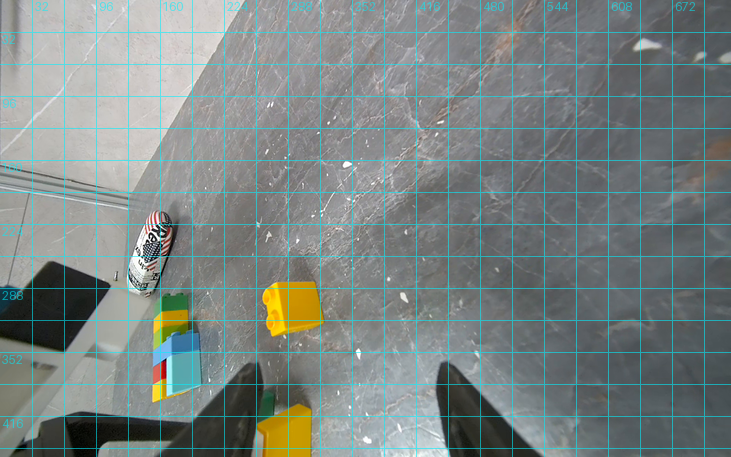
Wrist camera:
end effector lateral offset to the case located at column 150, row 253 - 0.322 m left
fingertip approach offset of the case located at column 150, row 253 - 0.282 m
